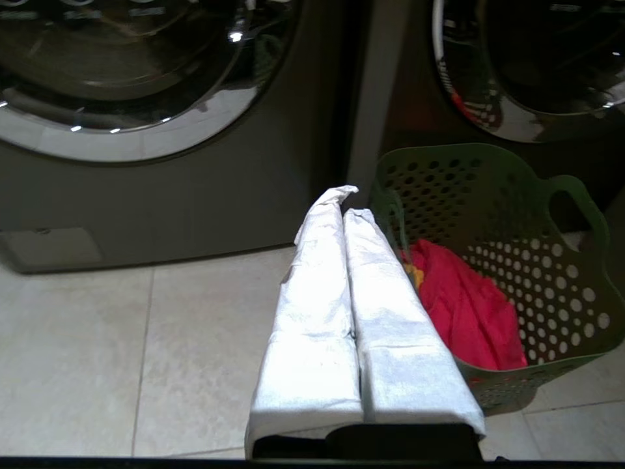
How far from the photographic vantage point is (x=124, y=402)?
0.721 meters

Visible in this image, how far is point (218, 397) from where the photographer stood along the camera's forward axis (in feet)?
2.418

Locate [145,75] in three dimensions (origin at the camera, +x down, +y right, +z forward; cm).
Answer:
(-22.9, -24.2, 60.6)

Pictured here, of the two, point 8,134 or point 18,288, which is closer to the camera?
point 8,134

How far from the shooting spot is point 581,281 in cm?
60.4

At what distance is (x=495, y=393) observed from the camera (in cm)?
60.8

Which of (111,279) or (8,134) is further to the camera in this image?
(111,279)

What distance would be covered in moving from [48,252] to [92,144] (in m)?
0.287

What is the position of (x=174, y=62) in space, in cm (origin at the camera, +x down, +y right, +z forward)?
(-24.5, -19.8, 60.0)

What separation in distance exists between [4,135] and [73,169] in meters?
0.103

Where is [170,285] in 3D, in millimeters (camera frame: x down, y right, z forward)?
(106, -298, 874)

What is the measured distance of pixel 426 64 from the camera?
636mm

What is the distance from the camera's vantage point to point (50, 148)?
652 mm

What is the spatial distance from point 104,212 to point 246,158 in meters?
0.278

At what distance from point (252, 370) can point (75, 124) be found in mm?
510

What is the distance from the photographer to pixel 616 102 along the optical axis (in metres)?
0.718

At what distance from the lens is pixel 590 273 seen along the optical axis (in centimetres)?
58.6

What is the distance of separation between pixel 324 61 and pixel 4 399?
78.0 cm

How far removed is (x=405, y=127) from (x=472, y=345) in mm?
370

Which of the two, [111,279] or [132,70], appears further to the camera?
[111,279]

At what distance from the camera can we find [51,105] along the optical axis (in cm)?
62.7
